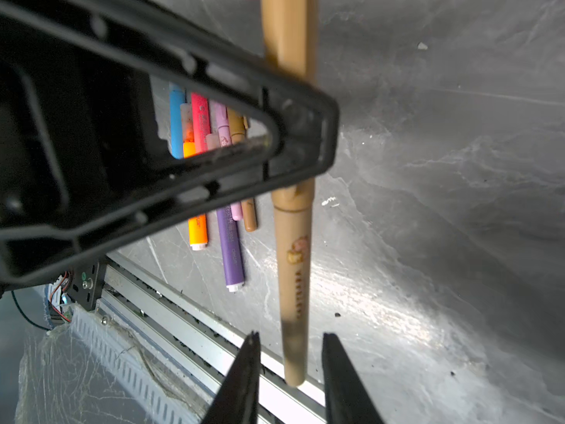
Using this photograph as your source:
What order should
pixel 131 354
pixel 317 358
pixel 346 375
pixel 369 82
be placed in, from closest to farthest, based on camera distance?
pixel 346 375 < pixel 369 82 < pixel 317 358 < pixel 131 354

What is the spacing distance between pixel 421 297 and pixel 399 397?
0.207 feet

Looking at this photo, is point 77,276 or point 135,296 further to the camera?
point 77,276

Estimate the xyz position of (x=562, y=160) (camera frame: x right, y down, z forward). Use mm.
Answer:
(146, -25, 131)

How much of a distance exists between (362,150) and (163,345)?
0.896 feet

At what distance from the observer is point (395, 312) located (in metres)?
0.172

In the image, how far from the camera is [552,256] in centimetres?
13.4

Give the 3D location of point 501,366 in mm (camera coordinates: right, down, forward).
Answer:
(122, 80, 146)

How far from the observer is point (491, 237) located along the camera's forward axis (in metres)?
0.147

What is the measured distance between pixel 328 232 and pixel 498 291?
103mm

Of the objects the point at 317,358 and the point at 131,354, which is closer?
the point at 317,358

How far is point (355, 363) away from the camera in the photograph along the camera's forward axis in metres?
0.186

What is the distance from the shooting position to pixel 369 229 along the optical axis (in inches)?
7.09

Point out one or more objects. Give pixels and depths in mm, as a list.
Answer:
- orange pen (197, 231): 247 mm
- tan pen (296, 263): 85 mm
- purple pen (232, 252): 227 mm

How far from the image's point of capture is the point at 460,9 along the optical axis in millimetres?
152

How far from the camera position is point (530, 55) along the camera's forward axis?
0.136m

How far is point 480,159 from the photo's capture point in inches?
5.84

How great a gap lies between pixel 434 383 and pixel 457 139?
14.0 cm
